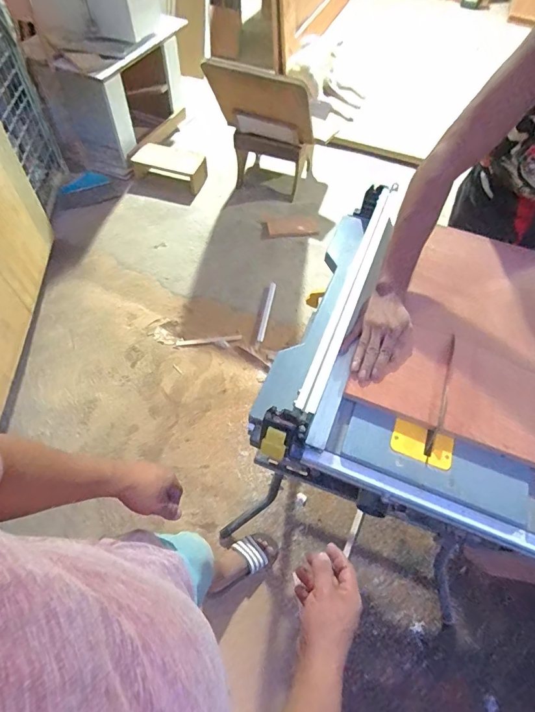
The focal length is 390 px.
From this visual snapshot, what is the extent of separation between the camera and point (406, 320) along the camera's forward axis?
66.7 cm

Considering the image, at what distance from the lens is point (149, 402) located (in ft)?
5.089

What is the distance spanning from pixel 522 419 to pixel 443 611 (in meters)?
0.914

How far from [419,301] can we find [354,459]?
32.5 centimetres

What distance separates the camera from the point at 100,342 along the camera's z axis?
71.32 inches

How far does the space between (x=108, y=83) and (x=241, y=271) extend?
1005 mm

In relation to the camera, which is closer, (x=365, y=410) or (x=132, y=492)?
(x=132, y=492)

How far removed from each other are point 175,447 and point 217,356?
428 millimetres

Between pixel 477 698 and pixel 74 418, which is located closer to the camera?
pixel 477 698

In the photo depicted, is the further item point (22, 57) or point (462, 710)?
point (22, 57)

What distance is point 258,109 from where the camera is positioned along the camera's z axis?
167.5 cm

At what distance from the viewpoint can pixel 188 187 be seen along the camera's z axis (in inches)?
77.93

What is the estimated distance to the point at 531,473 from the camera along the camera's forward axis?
59.4cm

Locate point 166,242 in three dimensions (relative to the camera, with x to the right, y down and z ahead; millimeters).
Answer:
(-492, -552, 1880)

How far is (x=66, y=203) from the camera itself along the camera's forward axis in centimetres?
205.6

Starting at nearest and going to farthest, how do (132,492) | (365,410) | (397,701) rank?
(132,492) → (365,410) → (397,701)

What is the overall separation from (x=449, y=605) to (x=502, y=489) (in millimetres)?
882

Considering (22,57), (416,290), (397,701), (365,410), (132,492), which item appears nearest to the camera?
(132,492)

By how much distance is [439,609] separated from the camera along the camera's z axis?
1212mm

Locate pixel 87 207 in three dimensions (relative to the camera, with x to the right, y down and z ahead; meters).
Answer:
(-0.995, -0.826, 2.139)

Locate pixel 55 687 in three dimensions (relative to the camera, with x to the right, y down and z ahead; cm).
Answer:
(-10.3, 16.2, 18.8)

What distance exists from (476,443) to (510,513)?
0.351ft

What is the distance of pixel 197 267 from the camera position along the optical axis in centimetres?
184.2
